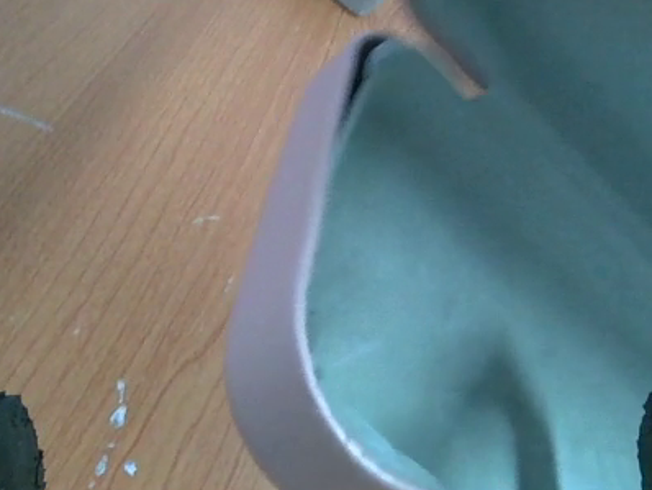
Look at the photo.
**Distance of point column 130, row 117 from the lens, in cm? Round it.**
Approximately 27 centimeters.

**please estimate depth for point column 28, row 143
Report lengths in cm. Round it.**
24 centimeters.

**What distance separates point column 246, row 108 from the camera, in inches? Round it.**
It's roughly 12 inches from the lens.

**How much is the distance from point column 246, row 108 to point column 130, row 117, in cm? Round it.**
Looks like 6 centimeters.

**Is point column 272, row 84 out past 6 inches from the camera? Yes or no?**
Yes

